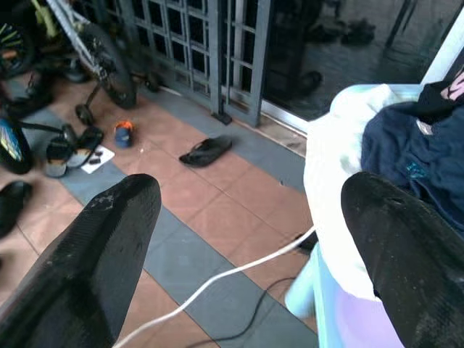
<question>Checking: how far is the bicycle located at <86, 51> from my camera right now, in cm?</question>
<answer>123.9 cm</answer>
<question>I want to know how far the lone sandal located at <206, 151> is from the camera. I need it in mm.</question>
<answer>1183 mm</answer>
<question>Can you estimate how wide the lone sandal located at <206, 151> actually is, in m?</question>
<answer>0.100 m</answer>
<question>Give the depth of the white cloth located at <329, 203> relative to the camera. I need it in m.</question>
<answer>0.313 m</answer>
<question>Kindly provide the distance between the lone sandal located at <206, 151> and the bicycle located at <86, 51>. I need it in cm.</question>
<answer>67.6 cm</answer>
